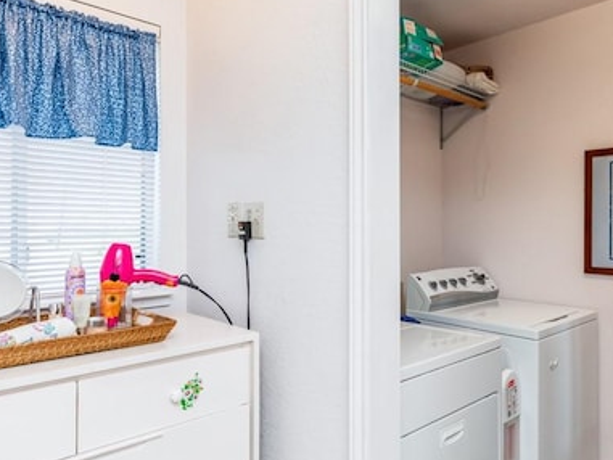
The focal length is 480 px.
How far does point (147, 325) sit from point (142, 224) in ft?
2.31

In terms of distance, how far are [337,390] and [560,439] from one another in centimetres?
135

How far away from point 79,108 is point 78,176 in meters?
0.24

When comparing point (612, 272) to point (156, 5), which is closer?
point (156, 5)

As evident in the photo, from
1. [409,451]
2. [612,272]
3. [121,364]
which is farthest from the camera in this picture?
[612,272]

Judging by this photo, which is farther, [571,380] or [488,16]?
[488,16]

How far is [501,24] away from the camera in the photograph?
2.66 metres

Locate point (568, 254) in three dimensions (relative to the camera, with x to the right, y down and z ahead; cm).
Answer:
(138, 14, 251)

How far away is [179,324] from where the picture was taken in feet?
5.34

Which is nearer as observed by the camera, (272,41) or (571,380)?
(272,41)

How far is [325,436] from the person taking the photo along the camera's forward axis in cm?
136

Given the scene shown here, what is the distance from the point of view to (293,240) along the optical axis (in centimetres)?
149

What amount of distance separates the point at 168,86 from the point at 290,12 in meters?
0.69

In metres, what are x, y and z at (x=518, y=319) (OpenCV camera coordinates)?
(0.95, 0.40, 2.12)

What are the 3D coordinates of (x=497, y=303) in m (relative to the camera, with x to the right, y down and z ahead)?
(1.04, 0.40, 2.58)

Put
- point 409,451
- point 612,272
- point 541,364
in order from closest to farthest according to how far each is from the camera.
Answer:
point 409,451, point 541,364, point 612,272

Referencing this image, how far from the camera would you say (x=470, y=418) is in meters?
1.66

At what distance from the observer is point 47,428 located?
107cm

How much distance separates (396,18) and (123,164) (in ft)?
3.74

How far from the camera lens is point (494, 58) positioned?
282cm

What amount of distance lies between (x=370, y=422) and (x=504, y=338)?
100 centimetres

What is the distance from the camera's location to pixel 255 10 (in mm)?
1647

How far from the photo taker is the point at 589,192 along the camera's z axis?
242 centimetres
